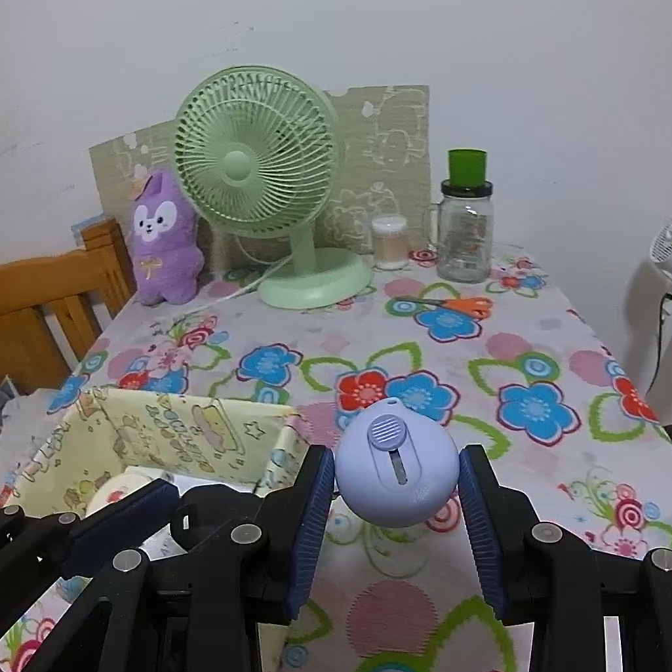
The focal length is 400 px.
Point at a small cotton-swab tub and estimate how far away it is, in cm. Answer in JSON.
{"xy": [389, 242], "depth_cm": 59.3}
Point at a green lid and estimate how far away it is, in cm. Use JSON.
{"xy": [467, 168], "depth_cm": 47.9}
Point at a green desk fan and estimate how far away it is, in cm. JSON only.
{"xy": [261, 167], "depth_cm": 37.8}
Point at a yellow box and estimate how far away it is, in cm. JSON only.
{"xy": [181, 423], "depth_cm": 25.8}
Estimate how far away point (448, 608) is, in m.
0.221
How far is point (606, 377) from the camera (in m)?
0.390
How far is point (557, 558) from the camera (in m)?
0.068
